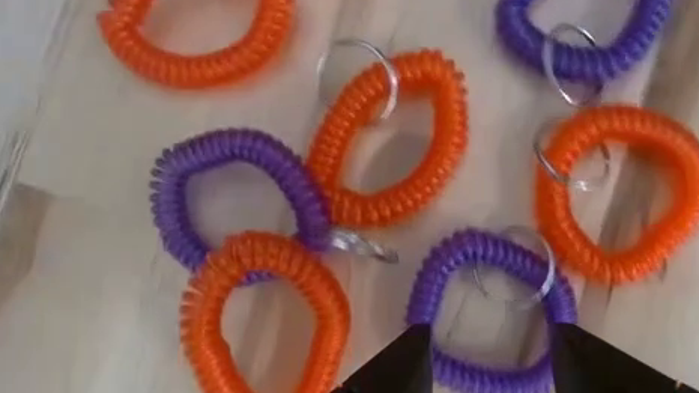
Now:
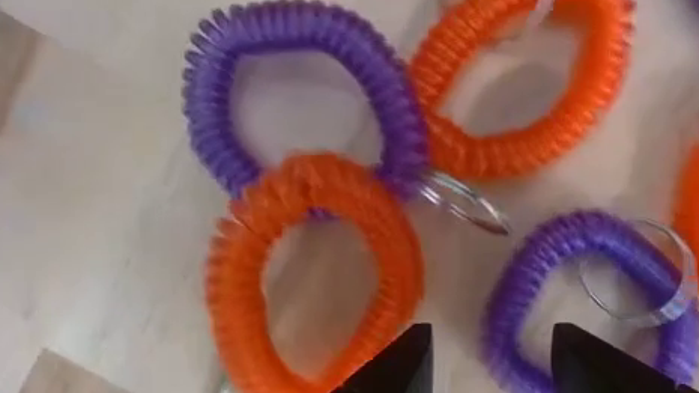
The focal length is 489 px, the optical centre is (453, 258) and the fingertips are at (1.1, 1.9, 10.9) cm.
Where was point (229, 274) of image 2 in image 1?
[196, 330]
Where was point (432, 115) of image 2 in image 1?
[332, 187]
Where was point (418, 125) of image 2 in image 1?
[317, 198]
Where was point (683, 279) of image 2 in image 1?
[549, 267]
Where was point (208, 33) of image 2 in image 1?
[162, 167]
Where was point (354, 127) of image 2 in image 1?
[280, 206]
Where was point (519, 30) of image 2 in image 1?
[385, 111]
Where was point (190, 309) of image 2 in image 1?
[181, 368]
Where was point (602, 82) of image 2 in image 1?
[452, 134]
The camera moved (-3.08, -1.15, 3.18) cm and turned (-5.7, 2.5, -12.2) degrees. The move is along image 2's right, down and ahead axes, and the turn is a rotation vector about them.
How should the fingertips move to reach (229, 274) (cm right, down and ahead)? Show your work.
In image 1: (196, 330)
Lens distortion: small
Corrected for the turn = (196, 330) rotated by (5.7, -2.5, 12.2) degrees = (165, 223)
Shift in x = 165 - 229 = -64 px
Pixels from centre = 165 - 453 = -288 px
Depth = (focal length * move right - pixels from centre * move ahead) / shift = (489 * (-3.08) - (-288) * 3.18) / (-64) = (-1506.12 - (-915.84)) / (-64) = -590.28 / (-64) = 9.2 cm
Right of the camera = (x - centre x) * depth / focal length = (229 - 453) * 9.2 / 489 = -4.2 cm
Down from the camera = (y - centre y) * depth / focal length = (274 - 258) * 9.2 / 489 = 0.3 cm
Offset = (right, down, depth) - fingertips = (-4.2, 0.3, 9.2) - (1.1, 1.9, 10.9) = (-5.3, -1.6, -1.7) cm
Between the fingers? no
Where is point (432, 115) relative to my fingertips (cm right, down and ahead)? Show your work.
In image 1: (332, 187)
Lens distortion: small
Corrected for the turn = (332, 187) rotated by (5.7, -2.5, 12.2) degrees = (330, 108)
Shift in x = 330 - 432 = -102 px
Pixels from centre = 330 - 453 = -123 px
Depth = (focal length * move right - pixels from centre * move ahead) / shift = (489 * (-3.08) - (-123) * 3.18) / (-102) = (-1506.12 - (-391.14)) / (-102) = -1114.98 / (-102) = 10.9 cm
Right of the camera = (x - centre x) * depth / focal length = (432 - 453) * 10.9 / 489 = -0.5 cm
Down from the camera = (y - centre y) * depth / focal length = (115 - 258) * 10.9 / 489 = -3.2 cm
Offset = (right, down, depth) - fingertips = (-0.5, -3.2, 10.9) - (1.1, 1.9, 10.9) = (-1.6, -5.1, 0.0) cm
Between the fingers? no
